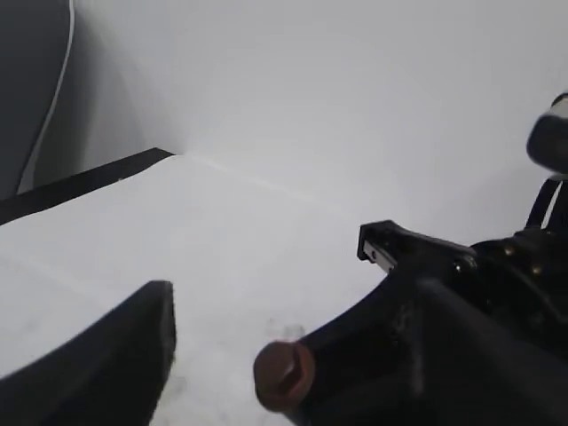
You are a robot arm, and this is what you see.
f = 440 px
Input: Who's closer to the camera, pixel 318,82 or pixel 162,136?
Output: pixel 318,82
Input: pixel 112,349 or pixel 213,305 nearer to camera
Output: pixel 112,349
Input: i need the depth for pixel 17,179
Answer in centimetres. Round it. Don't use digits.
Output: seventy-nine centimetres
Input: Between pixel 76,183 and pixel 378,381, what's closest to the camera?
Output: pixel 378,381
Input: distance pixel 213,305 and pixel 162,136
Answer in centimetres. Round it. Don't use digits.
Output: forty-six centimetres
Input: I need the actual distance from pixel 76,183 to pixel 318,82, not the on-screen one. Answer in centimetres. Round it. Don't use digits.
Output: thirty-nine centimetres
